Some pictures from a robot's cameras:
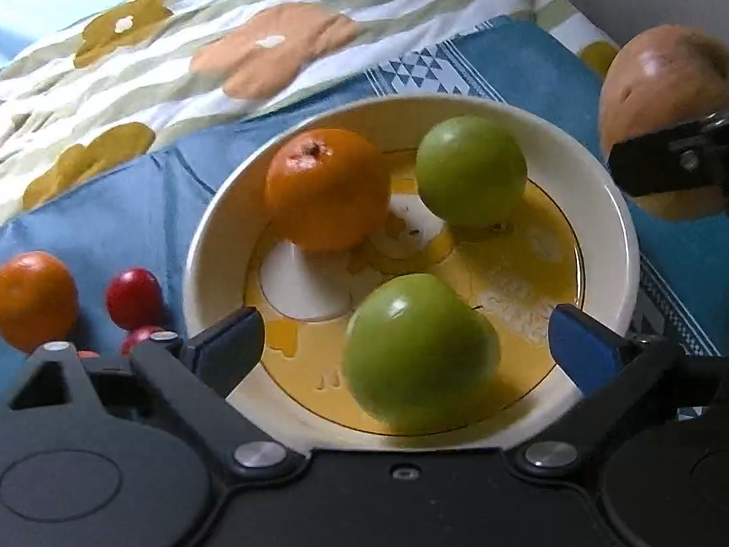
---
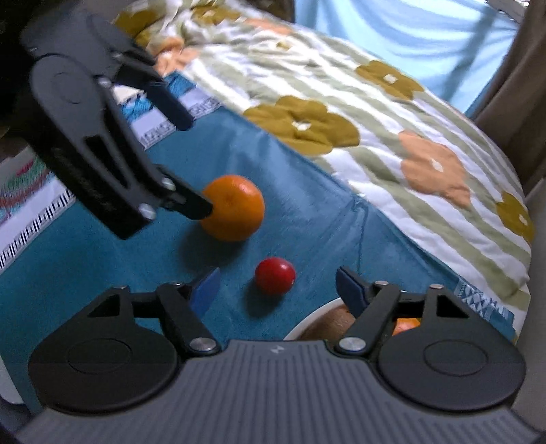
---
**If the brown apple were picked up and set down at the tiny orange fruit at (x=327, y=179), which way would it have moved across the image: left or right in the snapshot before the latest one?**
left

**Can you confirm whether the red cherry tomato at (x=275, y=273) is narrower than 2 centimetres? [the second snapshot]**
no

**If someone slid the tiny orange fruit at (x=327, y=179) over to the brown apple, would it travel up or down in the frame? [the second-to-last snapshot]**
up

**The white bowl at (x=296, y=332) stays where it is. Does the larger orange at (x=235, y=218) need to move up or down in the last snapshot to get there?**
down

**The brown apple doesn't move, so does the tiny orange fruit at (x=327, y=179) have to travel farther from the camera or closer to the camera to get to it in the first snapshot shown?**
closer

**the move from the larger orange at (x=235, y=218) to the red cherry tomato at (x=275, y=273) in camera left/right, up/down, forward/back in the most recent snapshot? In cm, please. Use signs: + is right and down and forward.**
3.2, 4.3, -0.7

